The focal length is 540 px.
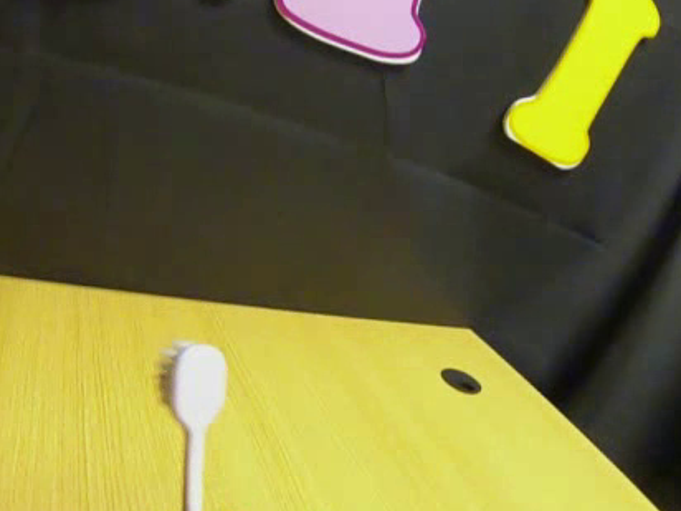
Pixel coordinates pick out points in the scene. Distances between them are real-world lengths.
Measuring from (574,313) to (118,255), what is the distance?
26.69 inches

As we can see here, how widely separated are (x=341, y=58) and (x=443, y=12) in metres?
0.113

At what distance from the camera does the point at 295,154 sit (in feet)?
1.558

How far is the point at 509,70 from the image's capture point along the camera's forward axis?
0.496m

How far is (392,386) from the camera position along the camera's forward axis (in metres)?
0.511

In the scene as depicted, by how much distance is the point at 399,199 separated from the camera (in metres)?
0.546

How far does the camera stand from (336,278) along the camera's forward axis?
1.911ft

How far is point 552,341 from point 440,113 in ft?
1.630

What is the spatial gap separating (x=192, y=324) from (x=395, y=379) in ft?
0.705

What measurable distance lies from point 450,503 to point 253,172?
0.359 metres

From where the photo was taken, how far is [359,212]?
0.540m

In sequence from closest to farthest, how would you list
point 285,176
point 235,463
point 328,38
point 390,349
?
point 235,463
point 328,38
point 285,176
point 390,349

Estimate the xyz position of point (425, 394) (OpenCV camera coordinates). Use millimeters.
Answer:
(92, 157, 522)

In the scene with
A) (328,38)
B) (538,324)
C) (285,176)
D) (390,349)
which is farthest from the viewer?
(538,324)

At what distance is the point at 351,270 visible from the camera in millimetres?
584

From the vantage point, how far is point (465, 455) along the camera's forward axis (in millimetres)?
440

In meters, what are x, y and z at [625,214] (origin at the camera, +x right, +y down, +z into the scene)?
(0.436, -0.075, 0.713)

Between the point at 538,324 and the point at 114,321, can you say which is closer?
the point at 114,321

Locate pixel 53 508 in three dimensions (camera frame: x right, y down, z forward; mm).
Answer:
(-150, 160, 228)

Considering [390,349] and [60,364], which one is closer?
[60,364]

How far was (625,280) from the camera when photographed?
792 millimetres

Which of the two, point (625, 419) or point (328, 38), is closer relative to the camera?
point (328, 38)

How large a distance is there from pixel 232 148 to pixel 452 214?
26.1 cm
